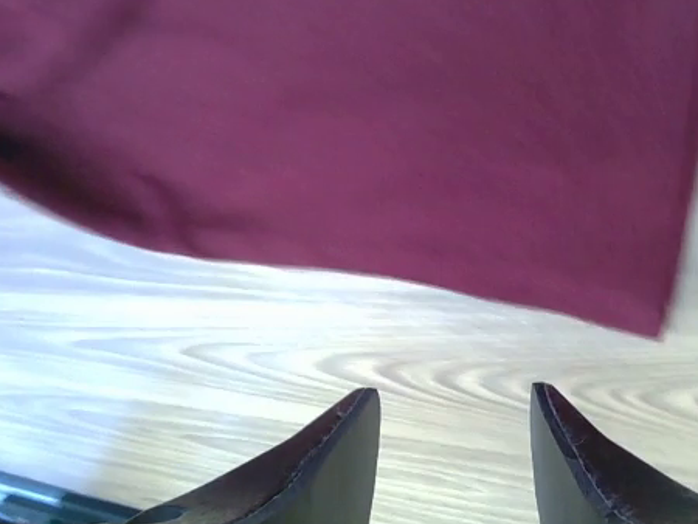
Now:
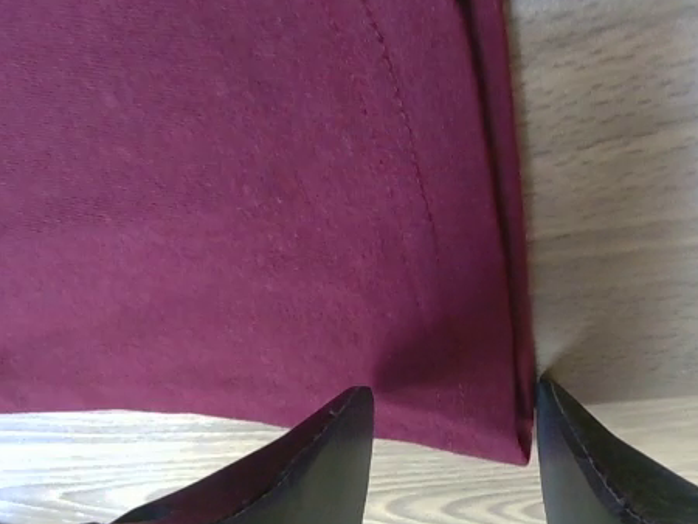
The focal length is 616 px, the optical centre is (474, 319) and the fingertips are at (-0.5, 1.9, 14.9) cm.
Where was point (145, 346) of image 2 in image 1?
[378, 214]
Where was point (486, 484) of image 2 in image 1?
[616, 368]
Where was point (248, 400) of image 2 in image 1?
[447, 269]
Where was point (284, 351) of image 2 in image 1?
[493, 226]
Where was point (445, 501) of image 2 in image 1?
[577, 382]
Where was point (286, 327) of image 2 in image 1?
[502, 206]
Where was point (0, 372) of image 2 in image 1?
[255, 227]
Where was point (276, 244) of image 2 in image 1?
[519, 133]
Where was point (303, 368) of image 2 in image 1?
[503, 242]
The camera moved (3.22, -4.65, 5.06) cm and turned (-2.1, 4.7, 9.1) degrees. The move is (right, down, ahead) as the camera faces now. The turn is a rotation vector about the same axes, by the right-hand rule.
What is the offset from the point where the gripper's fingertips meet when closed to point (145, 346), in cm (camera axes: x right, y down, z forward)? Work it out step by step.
In image 1: (378, 214)
Lens distortion: small
Corrected for the turn = (378, 214) rotated by (2.1, -4.7, -9.1) degrees = (307, 210)
Parallax in x = 307 - 145 = 162 px
Pixels from centre = 307 - 474 = -167 px
Depth = (focal length * move right - pixels from centre * move ahead) / parallax = (616 * 3.22 - (-167) * 5.06) / 162 = (1983.52 - (-845.02)) / 162 = 2828.54 / 162 = 17.5 cm
Right of the camera = (x - centre x) * depth / focal length = (145 - 474) * 17.5 / 616 = -9.3 cm
Down from the camera = (y - centre y) * depth / focal length = (346 - 319) * 17.5 / 616 = 0.8 cm
From the fingertips = (right, down, depth) - fingertips = (-9.3, 0.8, 17.5) - (-0.5, 1.9, 14.9) = (-8.8, -1.1, 2.6) cm
Would closing now pinch that exact spot? no
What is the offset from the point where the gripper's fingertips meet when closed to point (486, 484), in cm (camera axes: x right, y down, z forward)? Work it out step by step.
In image 1: (616, 368)
Lens distortion: small
Corrected for the turn = (616, 368) rotated by (2.1, -4.7, -9.1) degrees = (568, 326)
Parallax in y = 326 - 484 = -158 px
Pixels from centre = 326 - 319 = 7 px
Depth = (focal length * move down - pixels from centre * move ahead) / parallax = (616 * (-4.65) - 7 * 5.06) / (-158) = (-2864.4 - 35.42) / (-158) = -2899.82 / (-158) = 18.4 cm
Right of the camera = (x - centre x) * depth / focal length = (486 - 474) * 18.4 / 616 = 0.4 cm
Down from the camera = (y - centre y) * depth / focal length = (484 - 319) * 18.4 / 616 = 4.9 cm
From the fingertips = (right, down, depth) - fingertips = (0.4, 4.9, 18.4) - (-0.5, 1.9, 14.9) = (0.9, 3.0, 3.5) cm
Would closing now pinch that exact spot? no
